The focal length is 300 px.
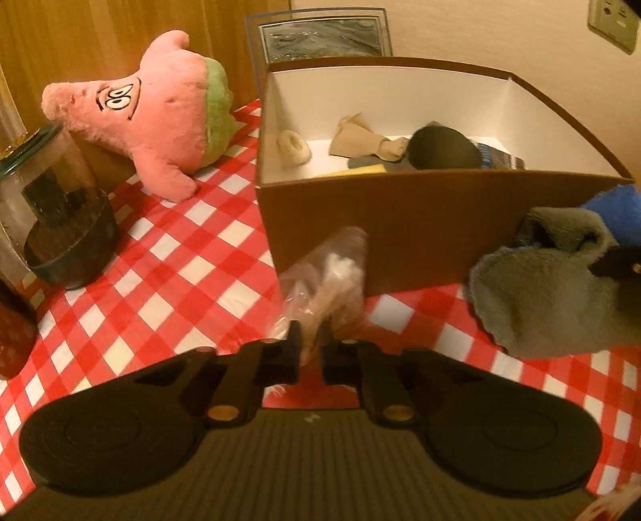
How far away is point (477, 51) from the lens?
31.9cm

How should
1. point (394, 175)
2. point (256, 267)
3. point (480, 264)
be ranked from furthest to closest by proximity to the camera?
point (256, 267)
point (480, 264)
point (394, 175)

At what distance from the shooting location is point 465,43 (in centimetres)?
32.2

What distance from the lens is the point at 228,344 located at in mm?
213

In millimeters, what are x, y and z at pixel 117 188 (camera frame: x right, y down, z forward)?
(-275, -95, 351)

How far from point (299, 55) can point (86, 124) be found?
0.291 meters

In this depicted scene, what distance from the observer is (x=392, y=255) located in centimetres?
19.0

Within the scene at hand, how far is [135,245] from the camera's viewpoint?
0.283 metres

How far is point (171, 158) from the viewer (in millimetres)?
290

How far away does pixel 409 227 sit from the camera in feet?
0.556

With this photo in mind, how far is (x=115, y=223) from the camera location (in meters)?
0.280

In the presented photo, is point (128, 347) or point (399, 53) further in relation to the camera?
point (399, 53)

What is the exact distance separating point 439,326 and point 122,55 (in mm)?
462

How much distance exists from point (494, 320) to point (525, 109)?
30.5cm

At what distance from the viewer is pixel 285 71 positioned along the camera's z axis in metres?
0.296

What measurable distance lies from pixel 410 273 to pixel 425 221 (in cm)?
5.5

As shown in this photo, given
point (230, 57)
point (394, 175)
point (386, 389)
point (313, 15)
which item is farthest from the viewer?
point (230, 57)

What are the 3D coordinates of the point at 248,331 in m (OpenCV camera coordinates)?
(-0.048, 0.057, 0.218)

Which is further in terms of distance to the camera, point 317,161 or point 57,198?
point 317,161

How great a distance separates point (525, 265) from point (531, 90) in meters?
0.288

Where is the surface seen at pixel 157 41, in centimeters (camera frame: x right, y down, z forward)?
(-20.0, -27.9, 27.4)

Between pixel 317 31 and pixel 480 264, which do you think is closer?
pixel 480 264

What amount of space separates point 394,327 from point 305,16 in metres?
0.413
